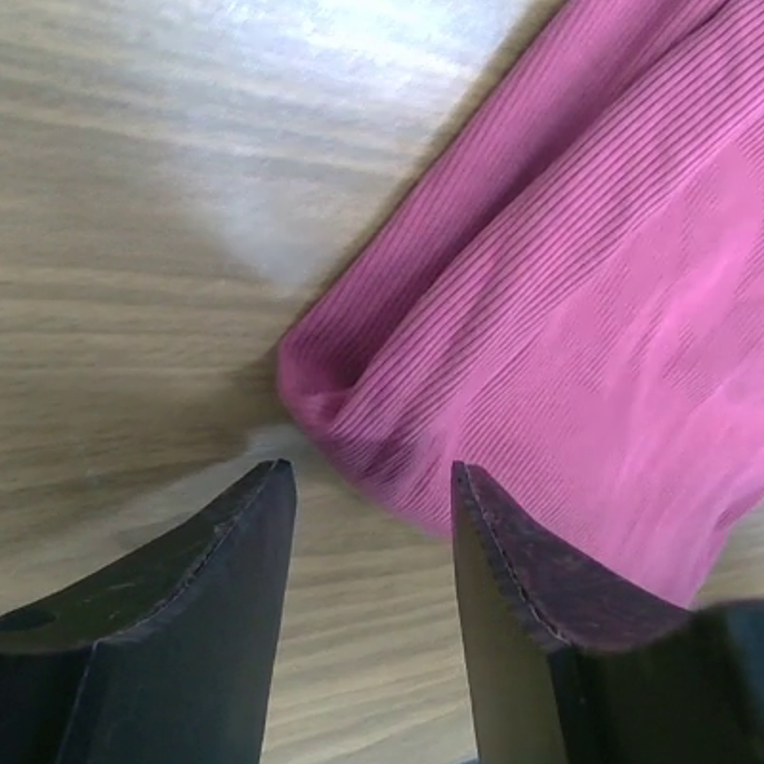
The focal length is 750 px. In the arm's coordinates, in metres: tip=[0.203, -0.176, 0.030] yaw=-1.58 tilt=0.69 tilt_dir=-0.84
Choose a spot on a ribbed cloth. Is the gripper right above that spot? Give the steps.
Ribbed cloth: at (711, 224)
Going straight down, the gripper lands at: (353, 461)
Gap right in the image ≈ 0.105 m
Gap up in the image ≈ 0.037 m
Image right, in the arm's axes = (cos(yaw), sin(yaw)) = (cos(-1.58), sin(-1.58)) = (-0.009, -1.000)
Image up, in the arm's axes = (-sin(yaw), cos(yaw)) = (1.000, -0.009)
Move = gap right · image right + gap up · image up = 0.105 · (-0.009, -1.000) + 0.037 · (1.000, -0.009) = (0.036, -0.105) m
New position = tip + move = (0.203, -0.176) + (0.036, -0.105) = (0.239, -0.281) m
Distance to move = √(0.036² + (-0.105)²) = 0.111 m
Lined up (within 0.02 m)? 0.111 ≥ 0.02, so no
